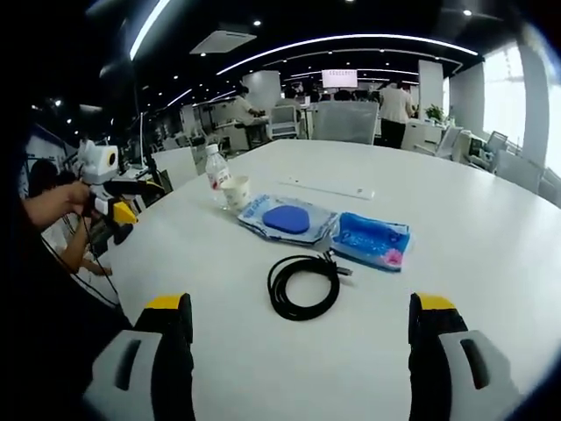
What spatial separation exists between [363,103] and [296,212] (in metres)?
0.951

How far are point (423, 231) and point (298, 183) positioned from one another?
390 millimetres

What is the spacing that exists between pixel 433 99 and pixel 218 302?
562.6 cm

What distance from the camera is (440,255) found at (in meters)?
0.274

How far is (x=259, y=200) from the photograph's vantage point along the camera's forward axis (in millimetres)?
459

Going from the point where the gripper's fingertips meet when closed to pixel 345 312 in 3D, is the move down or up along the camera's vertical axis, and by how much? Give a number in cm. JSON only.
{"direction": "down", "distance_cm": 8.3}

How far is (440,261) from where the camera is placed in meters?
0.262

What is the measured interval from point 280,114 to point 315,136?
1.912 metres

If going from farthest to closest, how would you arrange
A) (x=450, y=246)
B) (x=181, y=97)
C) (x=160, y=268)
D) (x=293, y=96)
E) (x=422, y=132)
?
(x=181, y=97) → (x=293, y=96) → (x=422, y=132) → (x=160, y=268) → (x=450, y=246)

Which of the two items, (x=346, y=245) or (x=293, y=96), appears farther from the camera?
(x=293, y=96)

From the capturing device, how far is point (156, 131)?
3928mm

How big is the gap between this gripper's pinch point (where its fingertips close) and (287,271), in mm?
171

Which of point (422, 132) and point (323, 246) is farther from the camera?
point (422, 132)

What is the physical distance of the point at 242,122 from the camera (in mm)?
3335

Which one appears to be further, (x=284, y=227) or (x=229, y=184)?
(x=229, y=184)

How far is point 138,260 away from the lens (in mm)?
342

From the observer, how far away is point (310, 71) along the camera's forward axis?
452.5 centimetres

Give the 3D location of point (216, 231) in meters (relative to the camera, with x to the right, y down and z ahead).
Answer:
(-0.191, 0.043, 0.417)

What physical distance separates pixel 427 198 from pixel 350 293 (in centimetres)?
38.6

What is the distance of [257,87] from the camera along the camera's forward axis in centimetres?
452.1

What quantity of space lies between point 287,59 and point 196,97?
9.927ft

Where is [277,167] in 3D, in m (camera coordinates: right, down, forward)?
(-0.073, -0.185, 0.730)

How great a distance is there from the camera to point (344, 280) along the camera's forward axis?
0.905 ft

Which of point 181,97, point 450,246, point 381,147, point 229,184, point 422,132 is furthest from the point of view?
point 181,97

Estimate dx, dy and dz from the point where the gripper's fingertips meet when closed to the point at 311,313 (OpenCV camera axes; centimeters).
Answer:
(1.1, 8.2, 10.3)

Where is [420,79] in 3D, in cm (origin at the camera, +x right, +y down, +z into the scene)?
(329.0, -355.5, 306.5)

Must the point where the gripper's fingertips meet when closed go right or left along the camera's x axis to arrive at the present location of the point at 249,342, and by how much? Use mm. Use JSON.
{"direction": "left", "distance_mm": 74}
